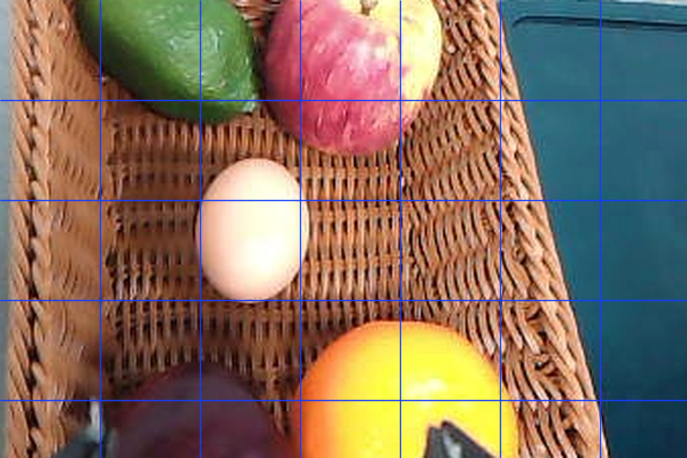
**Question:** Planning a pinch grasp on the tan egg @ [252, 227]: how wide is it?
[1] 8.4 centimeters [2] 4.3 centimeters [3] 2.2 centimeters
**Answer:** [2]

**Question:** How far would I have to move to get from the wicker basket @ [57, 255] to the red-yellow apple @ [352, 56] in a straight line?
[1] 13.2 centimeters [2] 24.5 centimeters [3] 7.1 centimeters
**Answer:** [1]

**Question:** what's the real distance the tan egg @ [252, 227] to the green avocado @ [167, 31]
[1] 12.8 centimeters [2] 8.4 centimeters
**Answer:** [2]

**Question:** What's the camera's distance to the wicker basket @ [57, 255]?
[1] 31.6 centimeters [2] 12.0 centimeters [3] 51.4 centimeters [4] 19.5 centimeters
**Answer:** [1]

